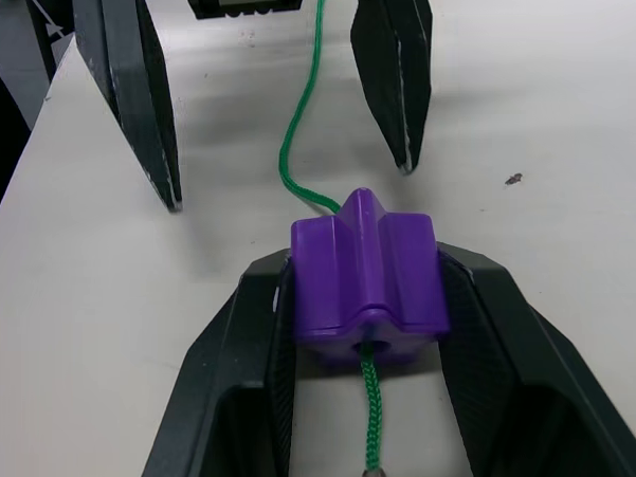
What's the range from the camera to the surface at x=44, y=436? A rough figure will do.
About 9 cm
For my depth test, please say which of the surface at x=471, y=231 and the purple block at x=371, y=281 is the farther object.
The surface at x=471, y=231
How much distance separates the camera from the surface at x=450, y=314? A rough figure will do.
About 8 cm
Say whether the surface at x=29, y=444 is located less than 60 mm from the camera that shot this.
No
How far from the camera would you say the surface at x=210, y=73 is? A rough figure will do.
About 16 cm
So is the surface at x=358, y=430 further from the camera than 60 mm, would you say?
Yes
